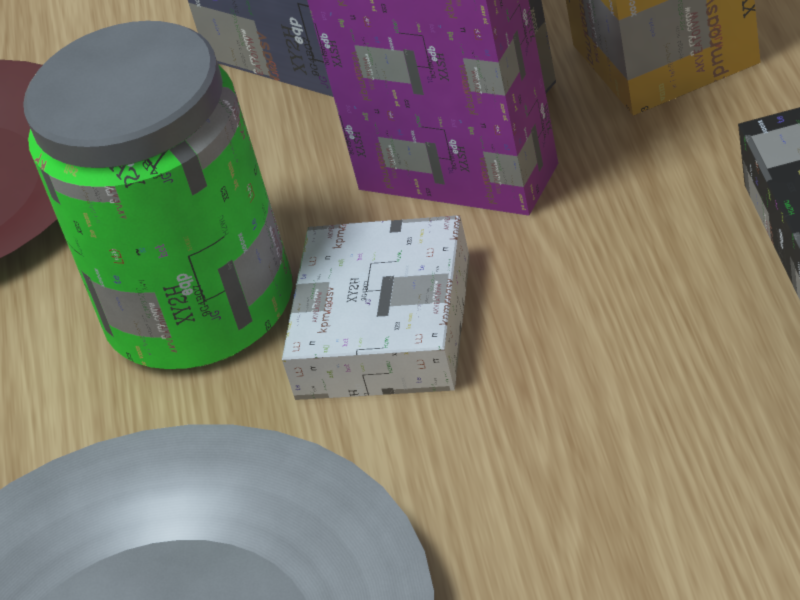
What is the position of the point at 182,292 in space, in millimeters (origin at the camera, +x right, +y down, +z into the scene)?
(-92, -3, 891)

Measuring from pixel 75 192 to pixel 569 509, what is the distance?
23.7 cm

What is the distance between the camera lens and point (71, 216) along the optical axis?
2.867 feet

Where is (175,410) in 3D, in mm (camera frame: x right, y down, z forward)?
(-97, 48, 911)

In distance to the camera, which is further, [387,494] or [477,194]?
[477,194]

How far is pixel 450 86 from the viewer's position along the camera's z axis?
92.0 centimetres

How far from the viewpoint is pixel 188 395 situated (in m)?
0.917

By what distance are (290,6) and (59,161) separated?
202 mm

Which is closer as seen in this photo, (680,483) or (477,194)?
(680,483)

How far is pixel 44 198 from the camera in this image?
1.019m

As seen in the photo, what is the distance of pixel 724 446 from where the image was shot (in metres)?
0.837

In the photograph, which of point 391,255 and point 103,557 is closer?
point 103,557

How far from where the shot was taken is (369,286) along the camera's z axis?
0.905 metres

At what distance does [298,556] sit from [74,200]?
6.81 inches

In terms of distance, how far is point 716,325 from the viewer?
886mm

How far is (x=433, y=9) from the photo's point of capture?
2.926ft

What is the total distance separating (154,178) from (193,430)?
4.18 inches
